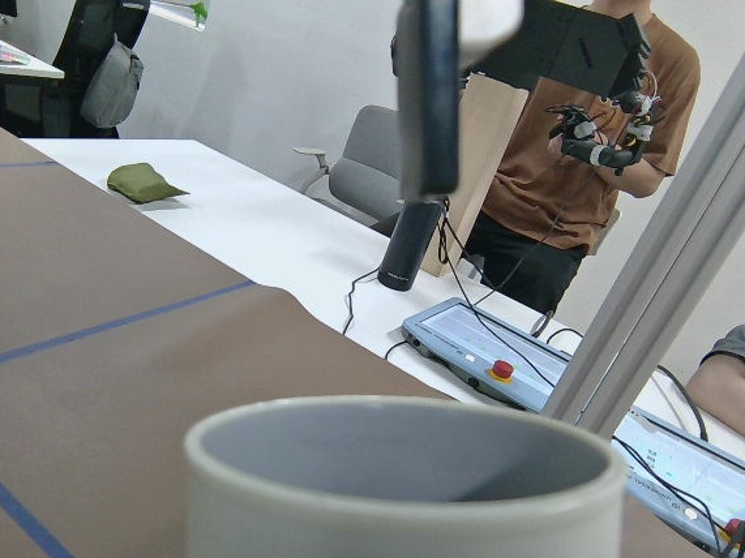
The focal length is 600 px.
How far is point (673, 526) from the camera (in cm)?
71.1
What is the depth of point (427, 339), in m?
0.927
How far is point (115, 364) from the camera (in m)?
0.532
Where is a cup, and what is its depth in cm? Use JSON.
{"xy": [351, 509], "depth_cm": 9.4}
